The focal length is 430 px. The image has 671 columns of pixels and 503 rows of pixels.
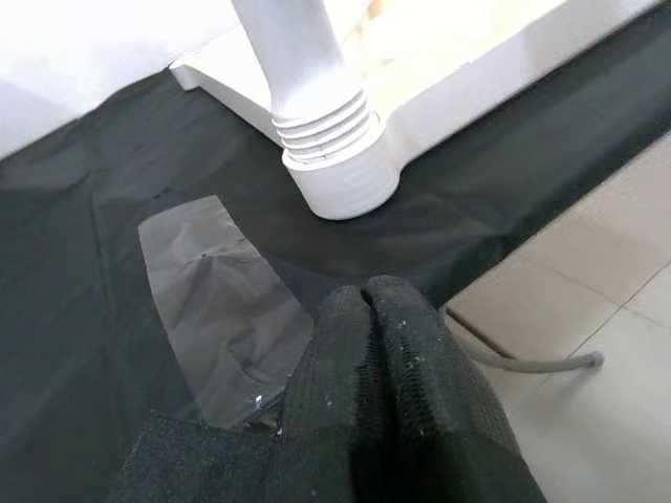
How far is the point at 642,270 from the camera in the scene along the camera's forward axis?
35.01 inches

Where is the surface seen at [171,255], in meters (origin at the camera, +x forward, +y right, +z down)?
(0.247, -0.096, 0.003)

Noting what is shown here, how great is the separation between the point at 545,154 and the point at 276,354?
6.17 inches

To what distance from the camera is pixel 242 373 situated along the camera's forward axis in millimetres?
161

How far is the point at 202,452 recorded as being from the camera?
63 mm

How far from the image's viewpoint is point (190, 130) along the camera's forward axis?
434 mm

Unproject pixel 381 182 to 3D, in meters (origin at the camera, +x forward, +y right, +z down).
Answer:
(0.209, 0.022, -0.033)

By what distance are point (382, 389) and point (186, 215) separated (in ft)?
0.81

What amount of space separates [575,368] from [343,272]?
79.6 cm

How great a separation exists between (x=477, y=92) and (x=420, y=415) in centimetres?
20.6

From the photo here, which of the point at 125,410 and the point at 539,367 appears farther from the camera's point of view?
the point at 539,367

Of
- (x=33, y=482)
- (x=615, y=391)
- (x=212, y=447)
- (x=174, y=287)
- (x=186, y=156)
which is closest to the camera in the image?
(x=212, y=447)

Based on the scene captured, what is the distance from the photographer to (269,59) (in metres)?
0.18

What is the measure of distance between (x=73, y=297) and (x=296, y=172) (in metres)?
0.16

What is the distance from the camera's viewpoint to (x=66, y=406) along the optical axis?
0.609ft

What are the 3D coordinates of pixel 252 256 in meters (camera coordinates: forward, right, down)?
(0.219, -0.043, 0.003)

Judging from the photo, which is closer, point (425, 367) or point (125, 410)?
point (425, 367)

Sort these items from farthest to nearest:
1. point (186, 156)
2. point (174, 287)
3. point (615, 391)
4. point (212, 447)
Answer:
point (615, 391)
point (186, 156)
point (174, 287)
point (212, 447)

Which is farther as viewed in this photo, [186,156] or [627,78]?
[186,156]

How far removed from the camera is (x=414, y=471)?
0.195 feet

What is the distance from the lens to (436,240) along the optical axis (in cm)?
18.7

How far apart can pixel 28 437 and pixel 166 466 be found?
0.16 m

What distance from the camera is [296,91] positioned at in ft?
0.60
